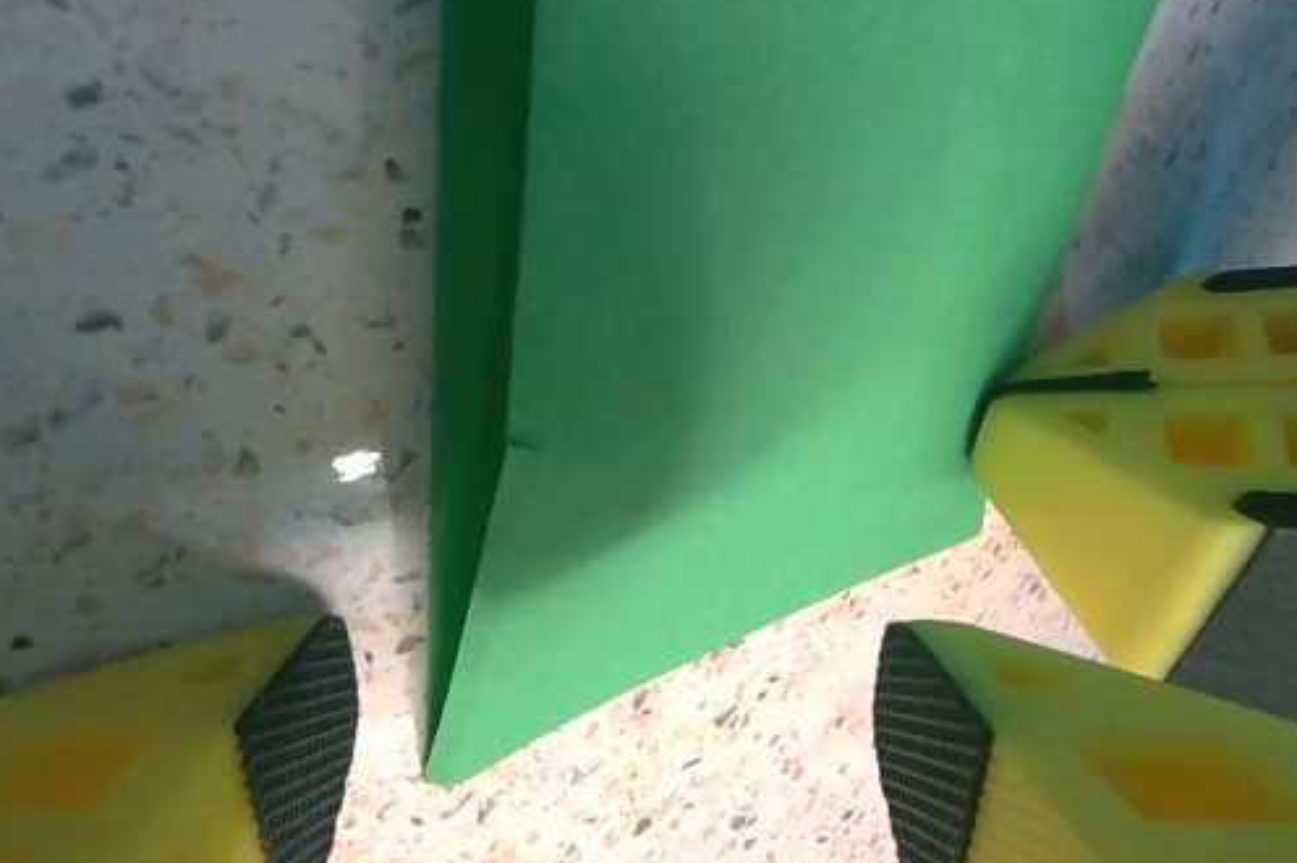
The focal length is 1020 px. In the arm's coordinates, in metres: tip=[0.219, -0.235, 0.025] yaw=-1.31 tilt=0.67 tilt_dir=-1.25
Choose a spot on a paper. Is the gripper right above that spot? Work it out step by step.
Paper: at (809, 139)
Where the gripper would land: (521, 581)
Offset right in the image ≈ 0.037 m
Offset up in the image ≈ 0.040 m
Image right, in the arm's axes = (cos(yaw), sin(yaw)) = (cos(-1.31), sin(-1.31)) = (0.258, -0.966)
Image up, in the arm's axes = (-sin(yaw), cos(yaw)) = (0.966, 0.258)
Move = offset right × image right + offset up × image up = 0.037 × (0.258, -0.966) + 0.040 × (0.966, 0.258) = (0.048, -0.025) m
New position = tip + move = (0.219, -0.235) + (0.048, -0.025) = (0.267, -0.260) m
Distance to move = √(0.048² + (-0.025)²) = 0.054 m
Lined up (within 0.02 m)? 0.054 ≥ 0.02, so no
